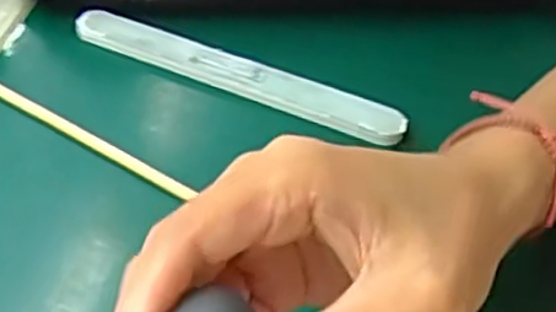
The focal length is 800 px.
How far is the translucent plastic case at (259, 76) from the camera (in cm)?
40.4
